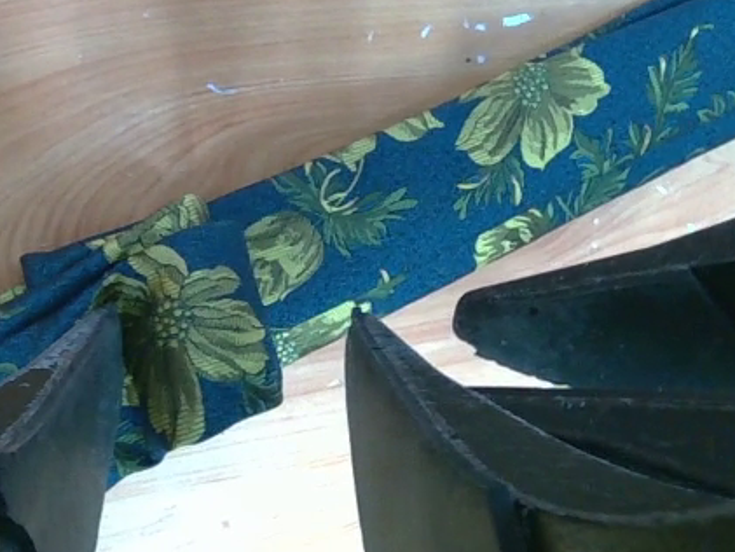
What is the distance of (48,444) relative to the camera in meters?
0.085

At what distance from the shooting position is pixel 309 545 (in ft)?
0.738

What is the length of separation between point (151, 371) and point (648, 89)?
0.476ft

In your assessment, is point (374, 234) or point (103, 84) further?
point (374, 234)

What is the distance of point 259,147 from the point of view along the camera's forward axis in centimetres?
17.1

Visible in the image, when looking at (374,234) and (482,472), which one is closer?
(482,472)

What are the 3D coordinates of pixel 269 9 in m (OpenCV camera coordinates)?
(-0.021, -0.058, 0.161)

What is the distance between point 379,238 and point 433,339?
0.051 meters

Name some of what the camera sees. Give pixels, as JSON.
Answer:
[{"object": "navy tie", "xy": [535, 147]}]

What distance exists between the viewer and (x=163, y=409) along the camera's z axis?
0.143m

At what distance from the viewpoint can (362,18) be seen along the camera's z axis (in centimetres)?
17.2

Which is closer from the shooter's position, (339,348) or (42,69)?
(42,69)

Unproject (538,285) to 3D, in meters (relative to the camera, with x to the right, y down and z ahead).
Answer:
(0.030, 0.002, 0.141)

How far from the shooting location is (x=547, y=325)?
14.2cm

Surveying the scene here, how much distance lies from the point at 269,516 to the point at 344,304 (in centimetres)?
7.2

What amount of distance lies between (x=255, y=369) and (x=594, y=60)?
11.7 centimetres

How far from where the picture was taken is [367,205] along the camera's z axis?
0.573 ft

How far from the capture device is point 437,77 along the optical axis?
0.618 feet
